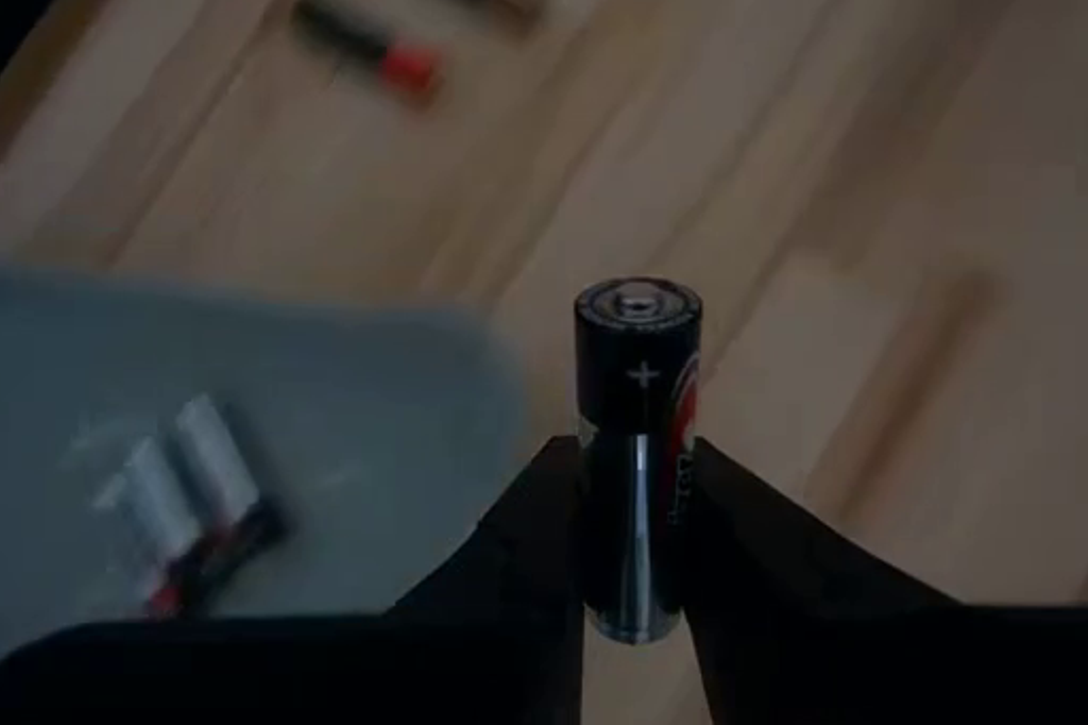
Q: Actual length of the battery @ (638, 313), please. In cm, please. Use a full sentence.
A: Along its longest axis, the battery @ (638, 313) measures 4.6 cm.
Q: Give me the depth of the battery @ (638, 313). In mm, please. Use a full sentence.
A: Relative to the camera, the battery @ (638, 313) sits at a depth of 80 mm.
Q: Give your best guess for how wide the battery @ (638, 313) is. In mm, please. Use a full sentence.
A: The battery @ (638, 313) is roughly 13 mm across.
